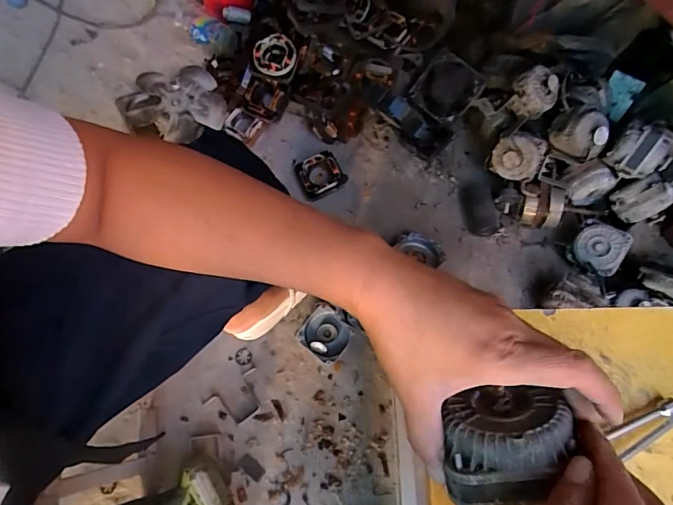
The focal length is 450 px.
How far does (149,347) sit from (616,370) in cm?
38.7

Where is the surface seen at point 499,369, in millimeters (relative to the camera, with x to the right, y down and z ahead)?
(89, 63, 243)

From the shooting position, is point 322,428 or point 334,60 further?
point 334,60

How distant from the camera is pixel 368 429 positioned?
0.748m

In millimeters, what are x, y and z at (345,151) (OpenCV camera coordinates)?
(18, -205, 912)

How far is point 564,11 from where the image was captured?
0.866 metres

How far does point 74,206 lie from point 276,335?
0.566 metres

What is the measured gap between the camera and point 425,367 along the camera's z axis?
0.261 meters

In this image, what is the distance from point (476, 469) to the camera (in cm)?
25.8

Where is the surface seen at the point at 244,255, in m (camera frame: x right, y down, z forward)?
(-0.058, 0.002, 0.283)

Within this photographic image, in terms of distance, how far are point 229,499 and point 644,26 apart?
42.20 inches

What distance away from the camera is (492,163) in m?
0.827

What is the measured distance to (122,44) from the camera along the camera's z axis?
1.016 meters

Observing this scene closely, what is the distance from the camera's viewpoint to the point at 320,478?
0.721 metres

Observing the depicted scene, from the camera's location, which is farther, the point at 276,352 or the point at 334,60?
the point at 334,60

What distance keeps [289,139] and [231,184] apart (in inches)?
26.03

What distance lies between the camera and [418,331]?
0.254 m

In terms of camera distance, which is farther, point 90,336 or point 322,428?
point 322,428

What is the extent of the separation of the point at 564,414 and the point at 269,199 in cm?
22.2

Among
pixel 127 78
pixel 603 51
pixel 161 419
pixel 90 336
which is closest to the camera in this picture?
pixel 90 336

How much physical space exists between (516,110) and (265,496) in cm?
77.5

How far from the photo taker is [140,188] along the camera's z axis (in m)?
0.277

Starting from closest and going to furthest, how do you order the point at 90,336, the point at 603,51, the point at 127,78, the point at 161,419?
the point at 90,336 → the point at 161,419 → the point at 603,51 → the point at 127,78
